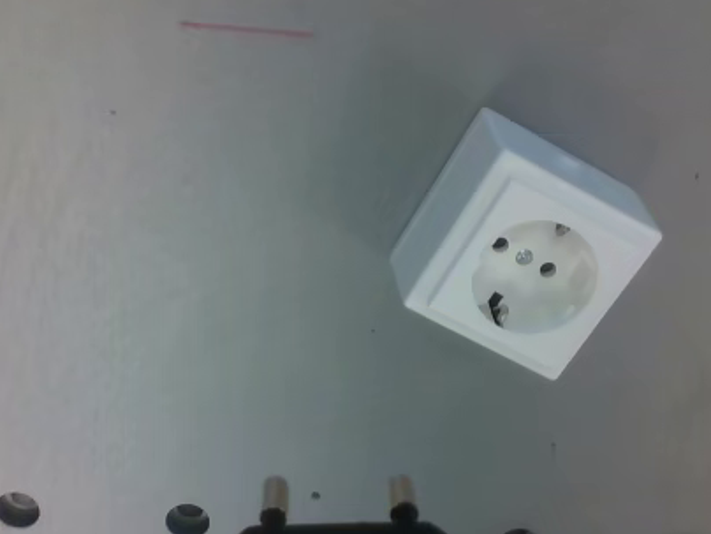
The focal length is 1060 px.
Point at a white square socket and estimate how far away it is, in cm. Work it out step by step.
Pixel: (521, 244)
Edges: (429, 193), (611, 303)
Size in pixels = sqrt((611 - 429)^2 + (303 - 193)^2) = 213 px
True size ≈ 7.5 cm
Depth = focal length * true size / size in pixels = 1060 * 7.5 / 213 = 37.3 cm
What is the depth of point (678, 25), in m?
0.361
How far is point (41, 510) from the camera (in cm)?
44.7
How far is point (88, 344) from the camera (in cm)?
41.3
